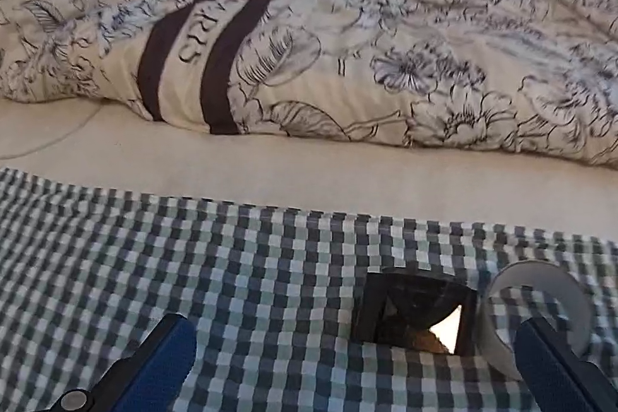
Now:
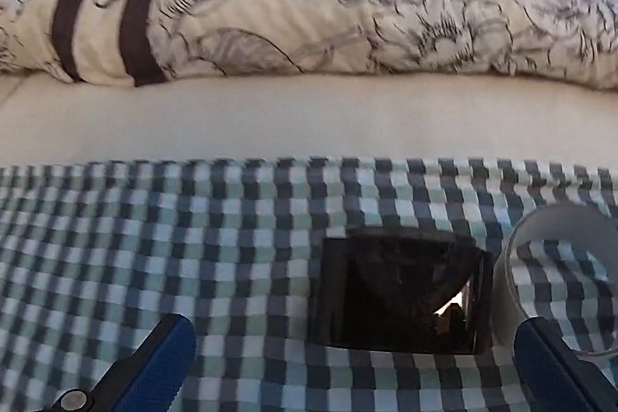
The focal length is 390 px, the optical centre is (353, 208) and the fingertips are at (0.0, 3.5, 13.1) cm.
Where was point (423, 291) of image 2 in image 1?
[427, 312]
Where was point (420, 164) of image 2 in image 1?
[436, 225]
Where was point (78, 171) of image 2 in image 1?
[172, 202]
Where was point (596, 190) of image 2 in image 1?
[569, 252]
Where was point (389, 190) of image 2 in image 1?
[413, 242]
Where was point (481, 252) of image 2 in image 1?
[470, 290]
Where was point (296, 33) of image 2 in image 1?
[349, 111]
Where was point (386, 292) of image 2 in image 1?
[405, 311]
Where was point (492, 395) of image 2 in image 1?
[472, 392]
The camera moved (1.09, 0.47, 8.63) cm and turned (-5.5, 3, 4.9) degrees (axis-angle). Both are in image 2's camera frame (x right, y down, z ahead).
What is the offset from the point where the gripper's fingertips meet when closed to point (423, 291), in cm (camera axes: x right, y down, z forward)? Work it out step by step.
In image 1: (427, 312)
Lens distortion: too large to triangulate
Depth ≈ 14.4 cm
Right of the camera = (x - centre x) × depth / focal length = (423 - 353) × 14.4 / 390 = 2.6 cm
Down from the camera = (y - centre y) × depth / focal length = (291 - 208) × 14.4 / 390 = 3.1 cm
From the fingertips = (right, down, depth) - fingertips = (2.6, 3.1, 14.4) - (0.0, 3.5, 13.1) = (2.6, -0.4, 1.3) cm
Would the fingertips close on that exact spot? maybe
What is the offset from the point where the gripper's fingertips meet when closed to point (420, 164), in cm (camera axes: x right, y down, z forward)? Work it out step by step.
In image 1: (436, 225)
Lens distortion: too large to triangulate
Depth ≈ 22.1 cm
Right of the camera = (x - centre x) × depth / focal length = (420 - 353) × 22.1 / 390 = 3.8 cm
Down from the camera = (y - centre y) × depth / focal length = (164 - 208) × 22.1 / 390 = -2.5 cm
From the fingertips = (right, down, depth) - fingertips = (3.8, -2.5, 22.1) - (0.0, 3.5, 13.1) = (3.8, -6.0, 9.0) cm
Would the fingertips close on that exact spot? no
